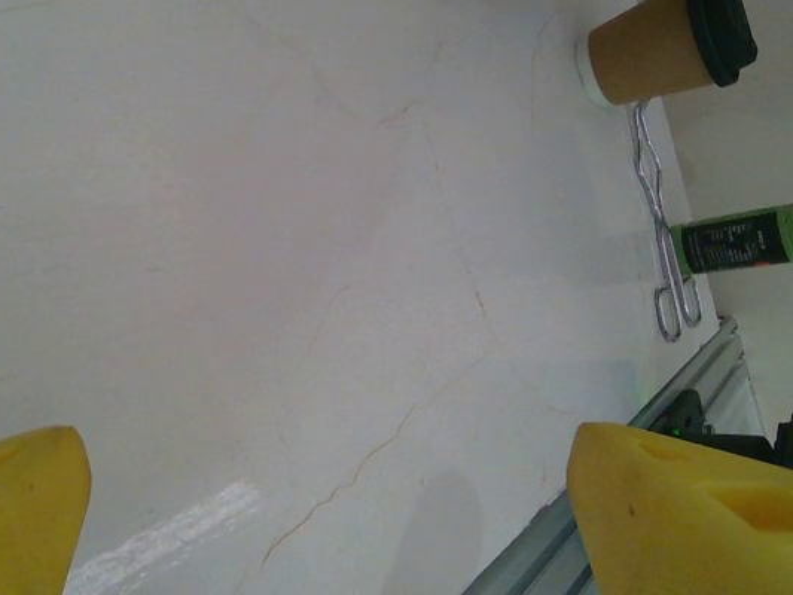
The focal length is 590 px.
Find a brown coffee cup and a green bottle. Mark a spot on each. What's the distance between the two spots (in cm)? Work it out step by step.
Brown coffee cup: at (682, 40), depth ≈ 40.3 cm
Green bottle: at (752, 238), depth ≈ 49.4 cm
Offset across the image ≈ 18.1 cm
Depth offset = 49.4 - 40.3 = 9.1 cm
Straight-line distance = √(offset across the image² + depth offset²) = √(18.1² + 9.1²) = 20.3 cm
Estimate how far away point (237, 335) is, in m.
0.205
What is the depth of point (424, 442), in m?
0.260
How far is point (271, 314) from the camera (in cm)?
21.7
